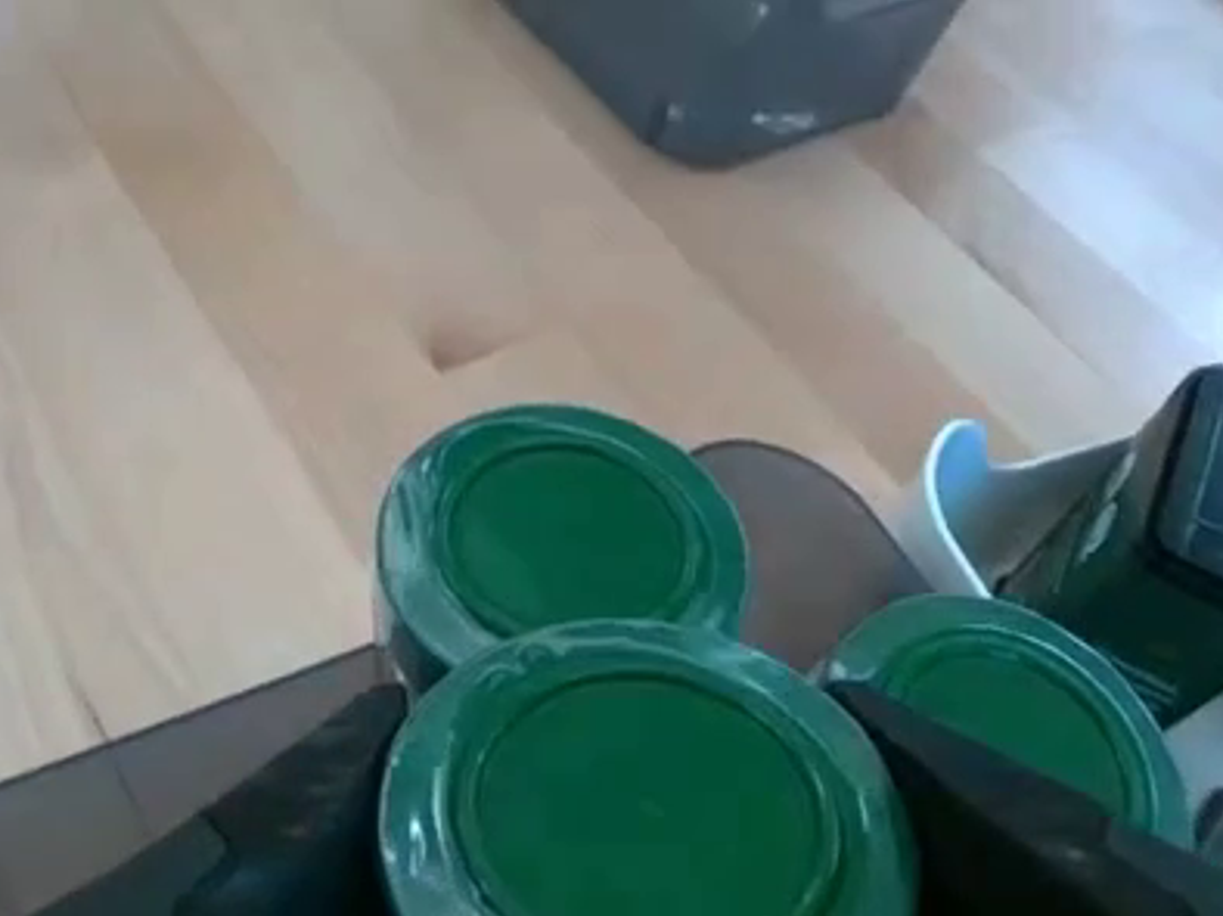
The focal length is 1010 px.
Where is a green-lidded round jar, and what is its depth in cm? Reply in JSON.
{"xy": [557, 523], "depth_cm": 11.3}
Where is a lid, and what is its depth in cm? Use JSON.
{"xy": [647, 839], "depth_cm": 8.0}
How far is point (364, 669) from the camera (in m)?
0.23
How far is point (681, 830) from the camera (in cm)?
8.0
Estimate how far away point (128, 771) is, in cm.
20.7
